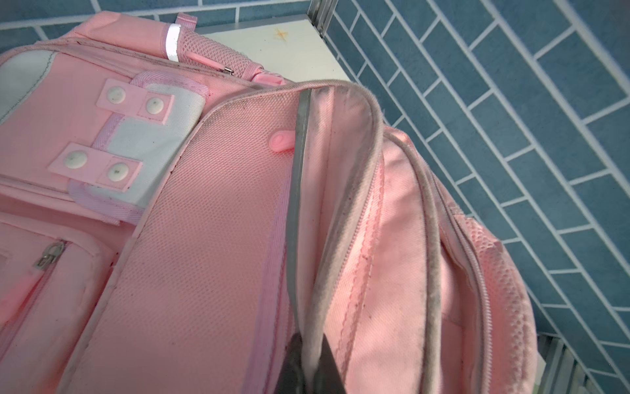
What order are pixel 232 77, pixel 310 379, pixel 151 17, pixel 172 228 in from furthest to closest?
1. pixel 151 17
2. pixel 232 77
3. pixel 172 228
4. pixel 310 379

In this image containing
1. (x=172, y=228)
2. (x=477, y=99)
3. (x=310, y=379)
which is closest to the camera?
(x=310, y=379)

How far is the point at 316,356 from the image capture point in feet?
0.243

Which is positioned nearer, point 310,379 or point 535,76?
point 310,379

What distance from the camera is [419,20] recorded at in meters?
0.336

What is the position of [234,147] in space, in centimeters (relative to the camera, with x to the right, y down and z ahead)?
(-5.9, -4.7, 17.7)

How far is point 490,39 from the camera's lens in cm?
29.0

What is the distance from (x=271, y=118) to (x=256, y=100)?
2.5 cm

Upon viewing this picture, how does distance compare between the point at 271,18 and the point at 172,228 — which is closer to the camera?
the point at 172,228

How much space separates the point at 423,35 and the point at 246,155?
1.157ft

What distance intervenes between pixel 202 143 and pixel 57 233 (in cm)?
11.1

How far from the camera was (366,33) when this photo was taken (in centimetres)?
40.4

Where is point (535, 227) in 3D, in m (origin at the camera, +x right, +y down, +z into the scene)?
(0.360, 0.025, 0.349)

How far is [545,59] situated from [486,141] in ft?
0.345

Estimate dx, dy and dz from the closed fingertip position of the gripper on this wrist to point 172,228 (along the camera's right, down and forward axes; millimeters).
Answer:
(-93, -39, 56)

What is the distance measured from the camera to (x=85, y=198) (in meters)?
0.160

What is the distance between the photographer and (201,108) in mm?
195

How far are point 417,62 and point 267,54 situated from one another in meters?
0.248

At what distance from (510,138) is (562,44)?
105mm

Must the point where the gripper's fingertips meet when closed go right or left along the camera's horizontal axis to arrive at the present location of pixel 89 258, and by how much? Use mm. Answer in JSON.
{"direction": "left", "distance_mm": 147}

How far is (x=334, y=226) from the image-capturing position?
3.91 inches

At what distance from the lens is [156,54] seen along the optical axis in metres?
0.209

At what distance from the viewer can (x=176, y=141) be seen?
0.181 m

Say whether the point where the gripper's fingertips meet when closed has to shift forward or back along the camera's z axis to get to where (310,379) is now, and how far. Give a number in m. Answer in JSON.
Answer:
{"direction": "back", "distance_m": 0.027}

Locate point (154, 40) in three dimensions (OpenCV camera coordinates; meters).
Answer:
(-0.144, -0.149, 0.207)

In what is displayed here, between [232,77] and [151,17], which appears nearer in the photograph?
[232,77]

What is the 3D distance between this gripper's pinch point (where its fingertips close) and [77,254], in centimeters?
16.5
